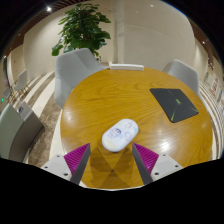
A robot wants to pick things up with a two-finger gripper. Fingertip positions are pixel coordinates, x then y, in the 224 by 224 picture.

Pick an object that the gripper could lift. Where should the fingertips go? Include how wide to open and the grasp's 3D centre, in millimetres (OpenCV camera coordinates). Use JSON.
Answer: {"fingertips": [[110, 126], [132, 145]], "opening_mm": 80, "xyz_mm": [22, 61, 216]}

